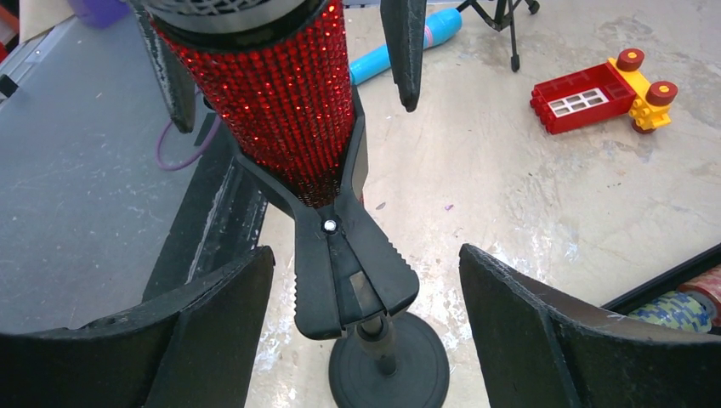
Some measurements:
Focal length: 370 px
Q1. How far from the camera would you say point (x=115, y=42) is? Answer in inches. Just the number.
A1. 26.8

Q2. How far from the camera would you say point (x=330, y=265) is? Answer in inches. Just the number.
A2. 4.9

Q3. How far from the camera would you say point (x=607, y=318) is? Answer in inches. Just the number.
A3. 3.1

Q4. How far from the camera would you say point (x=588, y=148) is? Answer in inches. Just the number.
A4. 17.8

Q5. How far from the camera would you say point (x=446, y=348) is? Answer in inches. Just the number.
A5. 13.6

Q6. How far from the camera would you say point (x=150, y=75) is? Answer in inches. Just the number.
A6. 24.3

